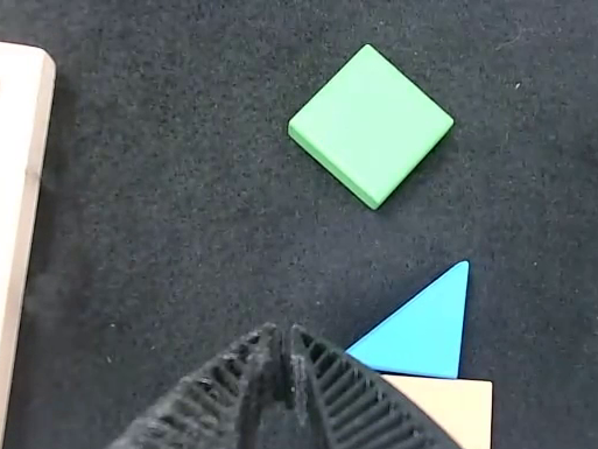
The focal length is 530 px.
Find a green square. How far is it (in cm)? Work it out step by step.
Position in the image: (370, 125)
Endpoints: (324, 85), (414, 166)
Apparent size = √((414 - 324)² + (166 - 85)²) = 121 px
Real size ≈ 3.6 cm
Distance = focal length · real size / apparent size = 530 · 3.6 / 121 = 15.8 cm
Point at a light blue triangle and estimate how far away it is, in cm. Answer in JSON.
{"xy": [416, 341], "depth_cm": 14.9}
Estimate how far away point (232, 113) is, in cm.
16.2
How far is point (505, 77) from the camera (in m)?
0.174
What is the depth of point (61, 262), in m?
0.149
